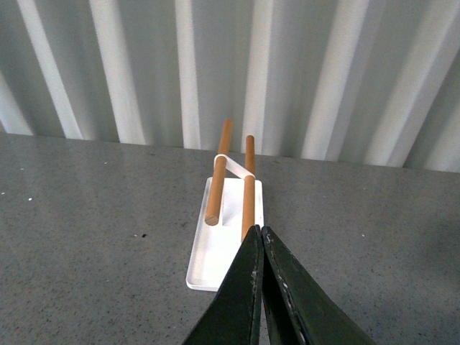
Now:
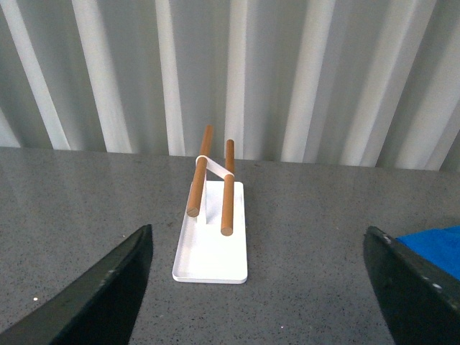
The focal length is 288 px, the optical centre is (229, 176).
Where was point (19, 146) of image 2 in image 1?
[31, 134]
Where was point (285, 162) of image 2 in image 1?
[306, 160]
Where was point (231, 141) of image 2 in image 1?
[251, 137]
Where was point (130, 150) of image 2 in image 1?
[143, 141]
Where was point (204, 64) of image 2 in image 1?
[224, 52]
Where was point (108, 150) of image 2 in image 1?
[121, 141]
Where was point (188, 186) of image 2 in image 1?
[204, 183]
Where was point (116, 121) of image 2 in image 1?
[130, 111]
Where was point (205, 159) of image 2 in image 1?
[224, 158]
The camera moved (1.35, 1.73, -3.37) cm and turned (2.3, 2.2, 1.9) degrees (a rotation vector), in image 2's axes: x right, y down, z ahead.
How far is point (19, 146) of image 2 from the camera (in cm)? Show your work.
Match in image 1: (31, 134)
Lens distortion: small
With the camera's turn undone = (31, 134) rotated by (-2.3, -2.2, -1.9) degrees = (14, 152)
Parallax in y = 152 - 146 = 6 px, too small to triangulate
Estimated depth ≈ 73.9 cm
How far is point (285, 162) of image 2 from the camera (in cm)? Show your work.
Match in image 1: (306, 160)
Lens distortion: small
With the camera's turn undone = (306, 160) rotated by (-2.3, -2.2, -1.9) degrees = (294, 169)
Parallax in x = 294 - 285 = 9 px, too small to triangulate
Estimated depth ≈ 71.2 cm
